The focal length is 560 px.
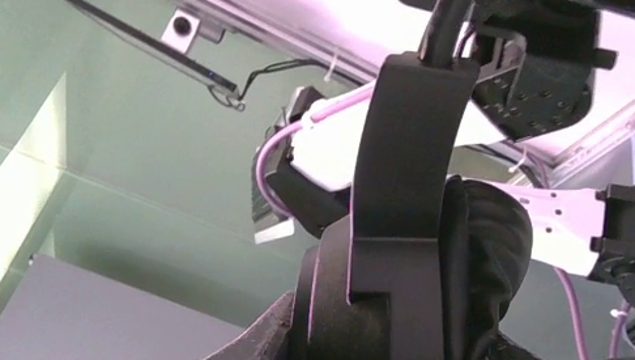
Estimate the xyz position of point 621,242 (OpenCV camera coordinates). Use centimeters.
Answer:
(24.7, 5.0, 43.1)

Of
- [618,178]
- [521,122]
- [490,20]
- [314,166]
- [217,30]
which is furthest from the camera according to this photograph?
[217,30]

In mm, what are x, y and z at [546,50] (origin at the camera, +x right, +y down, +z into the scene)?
(117, -66, 283)

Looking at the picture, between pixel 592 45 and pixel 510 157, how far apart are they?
596mm

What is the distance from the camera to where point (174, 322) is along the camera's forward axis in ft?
6.23

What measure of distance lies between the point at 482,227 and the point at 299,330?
0.04 meters

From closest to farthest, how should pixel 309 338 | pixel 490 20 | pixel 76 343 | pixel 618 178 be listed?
pixel 309 338 < pixel 490 20 < pixel 618 178 < pixel 76 343

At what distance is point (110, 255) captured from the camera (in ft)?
6.04

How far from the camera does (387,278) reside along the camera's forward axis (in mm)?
105

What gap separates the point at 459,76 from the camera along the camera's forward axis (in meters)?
0.11

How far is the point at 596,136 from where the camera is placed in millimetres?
767

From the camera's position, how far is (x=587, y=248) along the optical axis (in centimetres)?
44.0

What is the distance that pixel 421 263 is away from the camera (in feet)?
0.35

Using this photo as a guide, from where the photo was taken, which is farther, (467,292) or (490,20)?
(490,20)

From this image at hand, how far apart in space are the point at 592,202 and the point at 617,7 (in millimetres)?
309

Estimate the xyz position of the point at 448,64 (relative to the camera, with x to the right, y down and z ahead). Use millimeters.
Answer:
(25, -22, 108)

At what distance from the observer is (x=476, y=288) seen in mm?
109

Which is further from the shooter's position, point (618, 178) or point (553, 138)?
point (553, 138)

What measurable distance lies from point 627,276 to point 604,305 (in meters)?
0.20

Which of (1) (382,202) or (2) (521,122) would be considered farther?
(2) (521,122)

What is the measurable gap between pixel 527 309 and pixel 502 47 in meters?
0.55

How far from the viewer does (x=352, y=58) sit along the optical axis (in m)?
0.80

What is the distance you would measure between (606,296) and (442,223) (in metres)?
0.60
